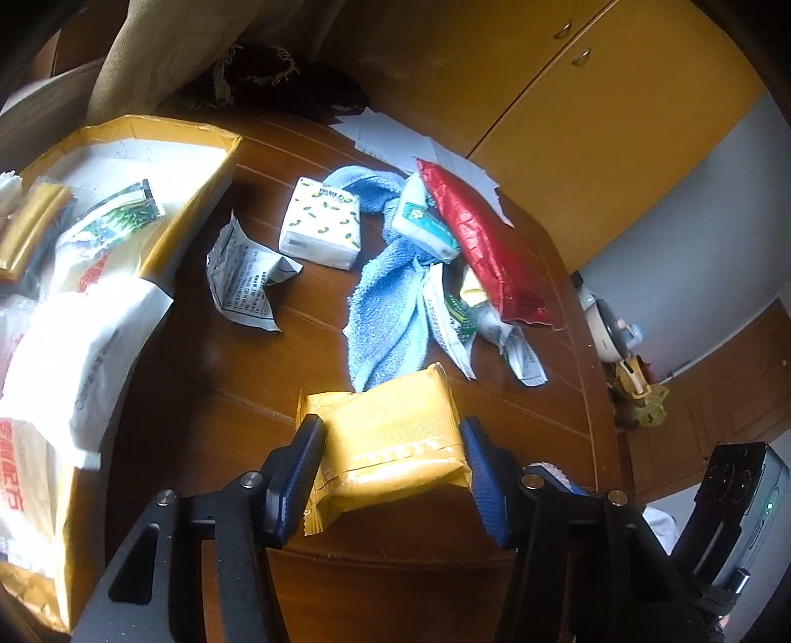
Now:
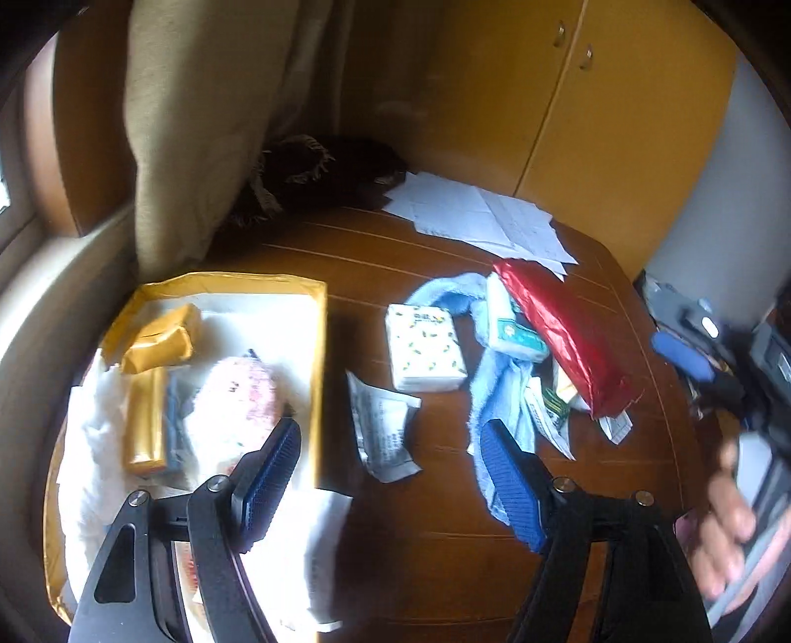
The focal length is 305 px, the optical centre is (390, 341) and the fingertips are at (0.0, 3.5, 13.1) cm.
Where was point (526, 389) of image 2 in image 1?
[426, 283]
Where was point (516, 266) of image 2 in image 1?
[441, 169]
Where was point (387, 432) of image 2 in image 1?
[251, 274]
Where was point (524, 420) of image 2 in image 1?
[419, 320]
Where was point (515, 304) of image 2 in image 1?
[431, 199]
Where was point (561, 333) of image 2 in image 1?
[476, 229]
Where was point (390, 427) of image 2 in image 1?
[257, 270]
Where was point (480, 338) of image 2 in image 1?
[386, 233]
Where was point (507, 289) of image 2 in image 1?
[426, 185]
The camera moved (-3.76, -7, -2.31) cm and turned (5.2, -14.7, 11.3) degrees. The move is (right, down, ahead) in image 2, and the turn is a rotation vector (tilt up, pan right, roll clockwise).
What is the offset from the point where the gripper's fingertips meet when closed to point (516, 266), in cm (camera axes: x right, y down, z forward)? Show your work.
In image 1: (441, 169)
Lens distortion: too large to triangulate
Estimated depth ~ 24.6 cm
Right of the camera ~ 11.0 cm
Down from the camera ~ -6.6 cm
Offset = (right, down, depth) - fingertips = (11.0, -6.6, 24.6) - (0.0, 3.5, 13.1) = (11.0, -10.1, 11.5) cm
Between the fingers? no
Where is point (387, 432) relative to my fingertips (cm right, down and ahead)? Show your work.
In image 1: (251, 274)
Lens distortion: small
Without the rotation = (251, 274) rotated by (-5.2, 14.7, -11.3) degrees = (331, 325)
Shift in y = 325 - 432 = -107 px
Pixels from centre = 325 - 341 = -16 px
Depth = (focal length * move down - pixels from centre * move ahead) / shift = (305 * (-7) - (-16) * (-2.31)) / (-107) = (-2135 - 36.96) / (-107) = -2171.96 / (-107) = 20.3 cm
Right of the camera ~ -0.2 cm
Down from the camera ~ 6.3 cm
Offset = (right, down, depth) - fingertips = (-0.2, 6.3, 20.3) - (0.0, 3.5, 13.1) = (-0.2, 2.8, 7.2) cm
Between the fingers? no
